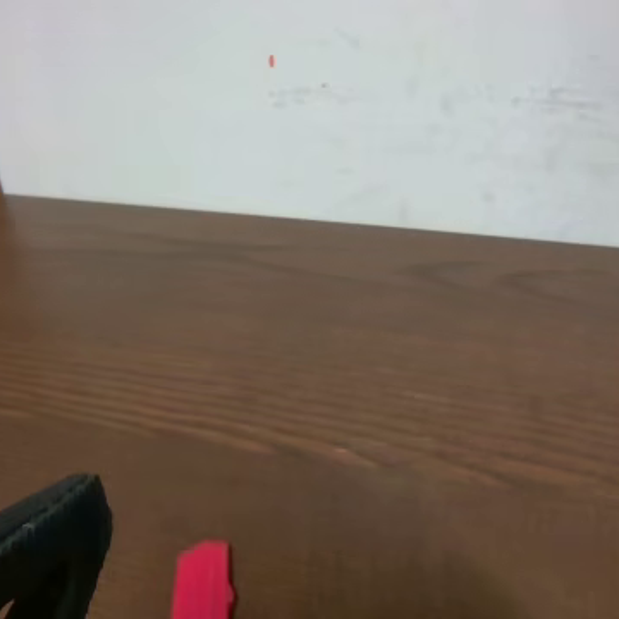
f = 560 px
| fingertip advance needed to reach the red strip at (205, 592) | 96 millimetres |
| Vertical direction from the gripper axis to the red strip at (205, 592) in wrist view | down |
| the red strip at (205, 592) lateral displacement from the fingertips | 70 millimetres to the left |
